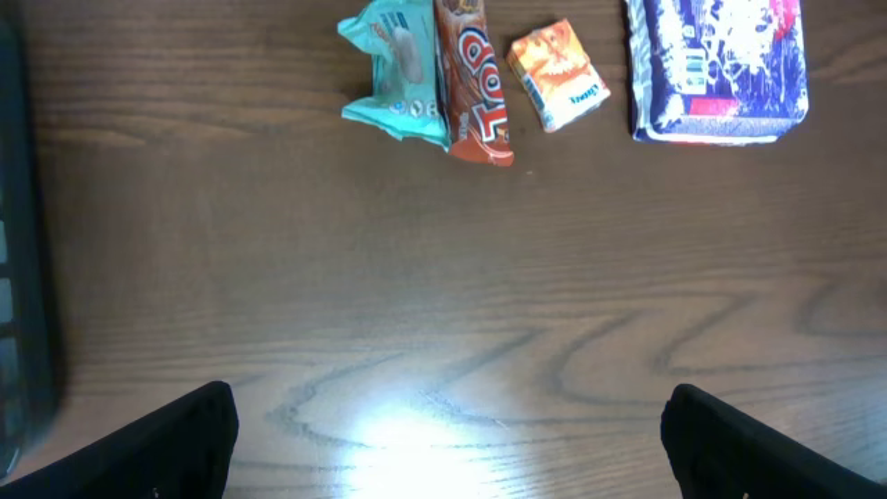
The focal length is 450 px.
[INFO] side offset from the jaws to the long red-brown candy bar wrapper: 18 mm to the right
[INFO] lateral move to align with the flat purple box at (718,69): 199 mm to the right
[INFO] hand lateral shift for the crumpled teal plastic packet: 36 mm to the left
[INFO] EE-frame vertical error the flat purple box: 47 mm up
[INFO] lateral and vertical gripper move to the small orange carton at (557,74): 84 mm to the right, 42 mm up
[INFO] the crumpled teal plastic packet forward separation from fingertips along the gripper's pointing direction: 270 mm
